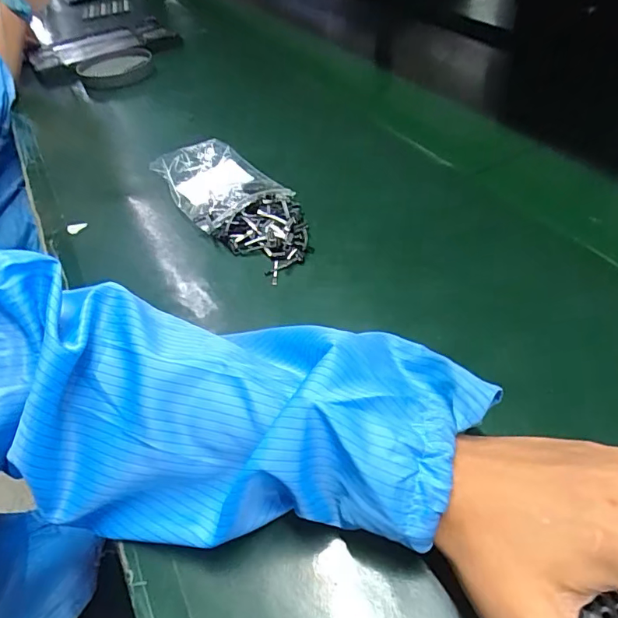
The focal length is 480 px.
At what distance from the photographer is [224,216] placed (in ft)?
1.46

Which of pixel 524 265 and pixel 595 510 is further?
pixel 524 265

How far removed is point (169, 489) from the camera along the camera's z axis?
25.6 centimetres

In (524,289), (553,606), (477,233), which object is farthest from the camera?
(477,233)

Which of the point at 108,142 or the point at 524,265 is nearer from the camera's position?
the point at 524,265

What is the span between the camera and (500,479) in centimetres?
21.3

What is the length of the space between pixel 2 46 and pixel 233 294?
622 mm

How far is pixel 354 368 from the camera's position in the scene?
0.24 m

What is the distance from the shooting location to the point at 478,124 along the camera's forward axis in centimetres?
95.9

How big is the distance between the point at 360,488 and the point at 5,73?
790mm

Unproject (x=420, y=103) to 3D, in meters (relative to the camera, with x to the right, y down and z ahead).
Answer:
(0.204, -0.376, 0.874)

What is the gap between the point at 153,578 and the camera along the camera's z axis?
24.0 centimetres

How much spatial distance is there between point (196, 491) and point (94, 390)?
76 millimetres

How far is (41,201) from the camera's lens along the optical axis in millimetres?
507

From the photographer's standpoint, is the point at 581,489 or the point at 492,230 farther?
the point at 492,230

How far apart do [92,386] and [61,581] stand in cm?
19.1

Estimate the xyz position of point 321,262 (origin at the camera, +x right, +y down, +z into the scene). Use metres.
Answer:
(0.010, -0.039, 0.406)

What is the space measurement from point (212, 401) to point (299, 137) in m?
0.94

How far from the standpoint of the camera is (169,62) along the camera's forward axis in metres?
0.79

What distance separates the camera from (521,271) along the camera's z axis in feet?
1.22

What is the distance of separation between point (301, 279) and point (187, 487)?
192mm

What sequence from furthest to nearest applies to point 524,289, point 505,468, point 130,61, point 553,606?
point 130,61, point 524,289, point 505,468, point 553,606

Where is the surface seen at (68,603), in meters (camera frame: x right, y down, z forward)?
(-0.167, 0.204, 0.331)
